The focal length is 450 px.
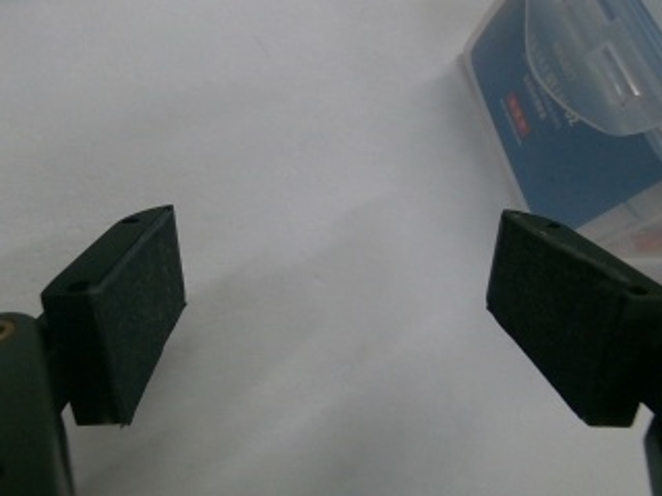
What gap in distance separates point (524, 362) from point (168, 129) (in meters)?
0.140

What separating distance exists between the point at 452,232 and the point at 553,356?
80 mm

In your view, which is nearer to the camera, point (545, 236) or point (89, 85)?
point (545, 236)

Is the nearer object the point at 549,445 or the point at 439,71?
the point at 549,445

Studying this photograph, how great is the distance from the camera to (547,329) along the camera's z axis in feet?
0.305

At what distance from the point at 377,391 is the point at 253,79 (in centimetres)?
11.9

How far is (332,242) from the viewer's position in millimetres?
147

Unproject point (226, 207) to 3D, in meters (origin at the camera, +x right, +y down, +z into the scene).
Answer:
(-0.033, -0.013, 0.139)

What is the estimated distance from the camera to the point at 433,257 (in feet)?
0.518

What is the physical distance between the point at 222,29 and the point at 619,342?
0.166 m

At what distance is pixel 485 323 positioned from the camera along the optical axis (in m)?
0.153

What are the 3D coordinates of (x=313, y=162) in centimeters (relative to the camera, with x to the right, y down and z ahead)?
(-0.6, -3.0, 15.9)

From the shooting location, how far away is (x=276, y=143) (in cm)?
15.7

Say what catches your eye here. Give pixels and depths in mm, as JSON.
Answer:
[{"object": "box", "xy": [623, 114], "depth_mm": 155}]

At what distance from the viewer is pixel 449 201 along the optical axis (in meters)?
0.172

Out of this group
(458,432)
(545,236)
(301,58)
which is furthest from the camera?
(301,58)

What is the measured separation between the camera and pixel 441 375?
0.455ft

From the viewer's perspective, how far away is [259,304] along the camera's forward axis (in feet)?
0.423
